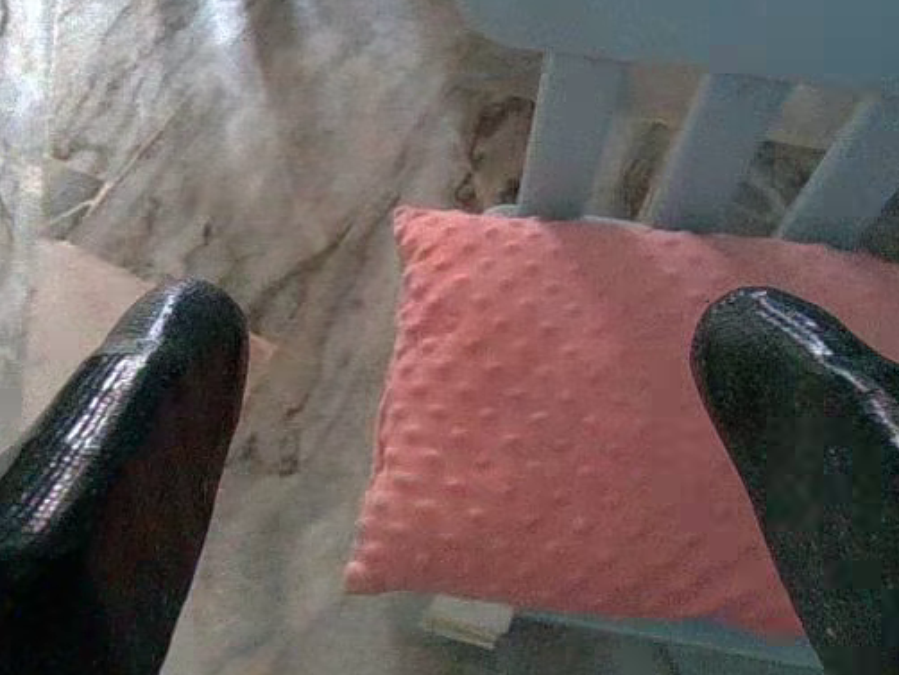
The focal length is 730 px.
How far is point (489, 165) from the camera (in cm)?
89.6
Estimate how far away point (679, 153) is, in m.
0.433
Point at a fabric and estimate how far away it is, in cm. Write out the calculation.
Location: (556, 475)
Opposite edges: (658, 619), (699, 236)
Apparent size = √((699 − 658)² + (619 − 236)²) = 385 px
Physical size ≈ 21.4 cm
Distance = focal length × physical size / apparent size = 730 × 21.4 / 385 = 40.6 cm
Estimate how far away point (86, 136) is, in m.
0.923
